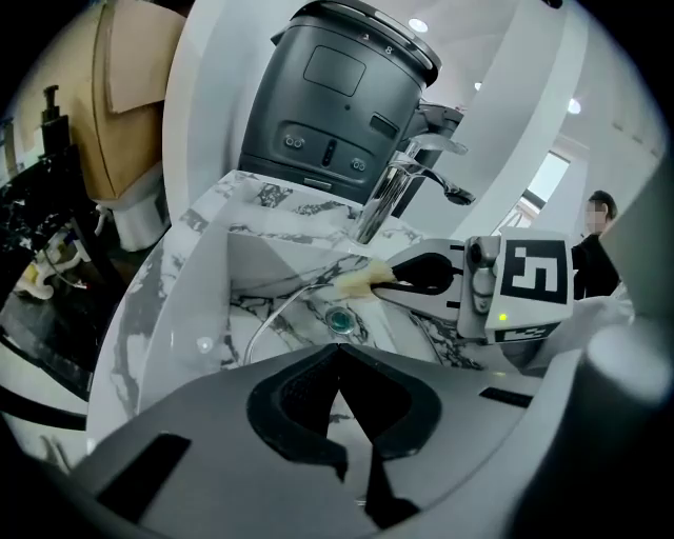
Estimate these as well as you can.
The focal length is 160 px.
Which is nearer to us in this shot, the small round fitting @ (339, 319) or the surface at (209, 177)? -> small round fitting @ (339, 319)
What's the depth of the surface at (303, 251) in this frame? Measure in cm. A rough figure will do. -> 21
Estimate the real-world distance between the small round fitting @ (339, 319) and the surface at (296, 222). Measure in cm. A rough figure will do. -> 19
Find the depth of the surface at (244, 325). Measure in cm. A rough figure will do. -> 22
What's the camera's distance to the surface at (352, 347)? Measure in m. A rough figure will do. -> 0.10
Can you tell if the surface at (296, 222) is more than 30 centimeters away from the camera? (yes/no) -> no
